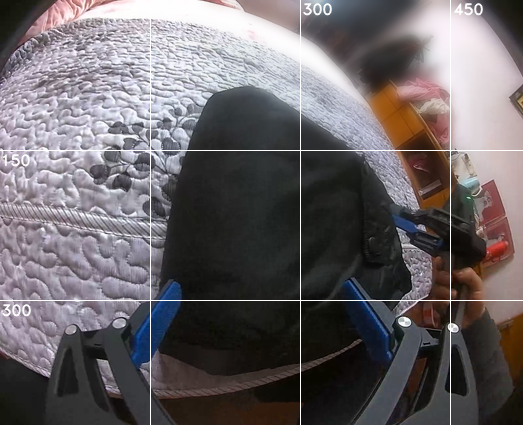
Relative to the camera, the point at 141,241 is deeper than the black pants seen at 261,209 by 23mm.
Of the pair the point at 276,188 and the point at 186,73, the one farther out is the point at 186,73.
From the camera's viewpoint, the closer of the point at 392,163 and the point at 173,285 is the point at 173,285.
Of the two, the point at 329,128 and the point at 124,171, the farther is the point at 329,128.
